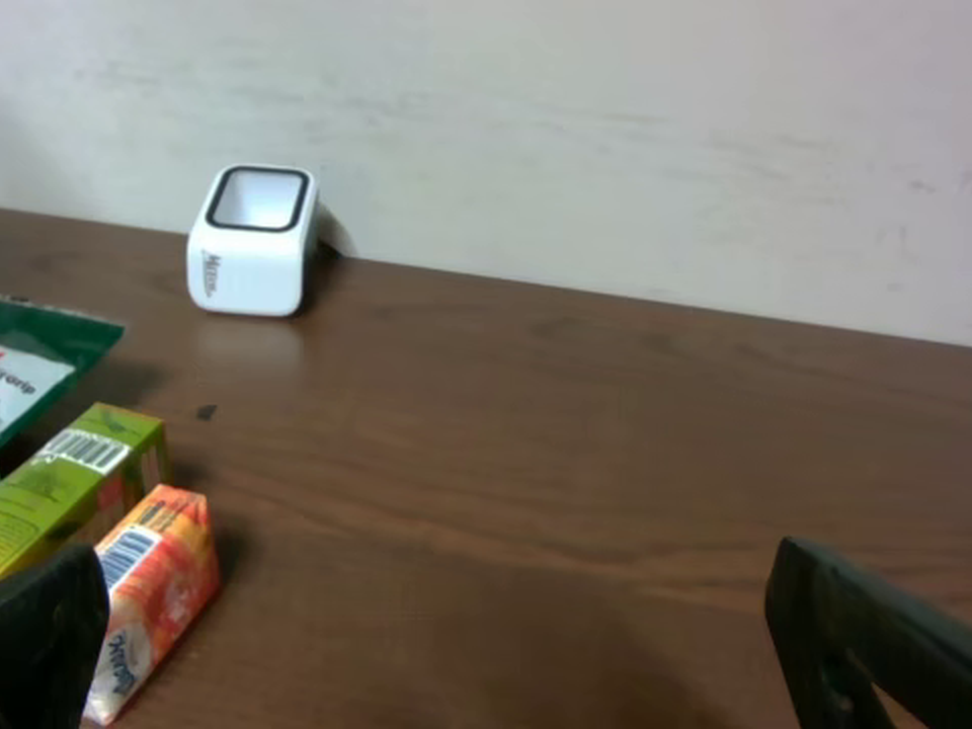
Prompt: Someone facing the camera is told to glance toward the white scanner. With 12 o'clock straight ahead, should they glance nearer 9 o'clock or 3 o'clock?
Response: 3 o'clock

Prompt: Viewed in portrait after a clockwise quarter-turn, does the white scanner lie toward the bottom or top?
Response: top

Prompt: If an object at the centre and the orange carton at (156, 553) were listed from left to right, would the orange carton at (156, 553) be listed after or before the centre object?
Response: before

